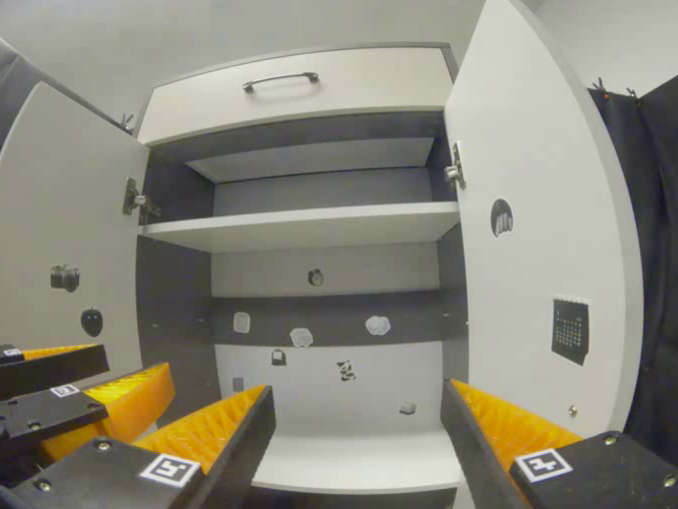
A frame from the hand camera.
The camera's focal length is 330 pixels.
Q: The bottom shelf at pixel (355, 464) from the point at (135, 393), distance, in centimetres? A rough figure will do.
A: 45 centimetres.
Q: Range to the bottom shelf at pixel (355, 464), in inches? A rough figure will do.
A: 17 inches.
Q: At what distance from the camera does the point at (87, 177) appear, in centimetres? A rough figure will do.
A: 31 centimetres.
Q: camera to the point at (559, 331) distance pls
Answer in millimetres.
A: 155 millimetres.
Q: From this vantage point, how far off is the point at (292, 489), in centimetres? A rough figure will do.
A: 35 centimetres.
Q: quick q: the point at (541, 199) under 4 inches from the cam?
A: Nope.
